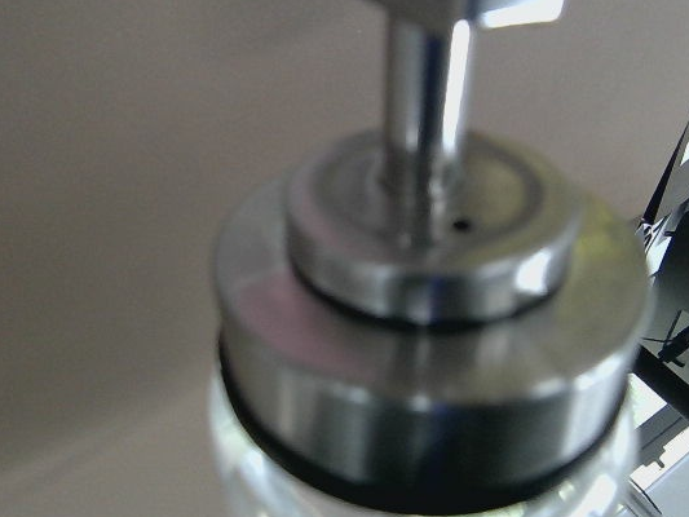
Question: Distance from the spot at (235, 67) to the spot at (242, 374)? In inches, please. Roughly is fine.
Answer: 6 inches.

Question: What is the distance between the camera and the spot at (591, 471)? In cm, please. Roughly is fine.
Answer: 29 centimeters.

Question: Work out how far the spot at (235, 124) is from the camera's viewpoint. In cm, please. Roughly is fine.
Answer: 29 centimeters.

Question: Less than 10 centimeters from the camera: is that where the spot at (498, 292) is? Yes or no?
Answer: No.

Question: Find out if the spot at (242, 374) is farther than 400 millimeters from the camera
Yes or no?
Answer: No.

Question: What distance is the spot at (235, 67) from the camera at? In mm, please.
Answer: 274 millimeters.

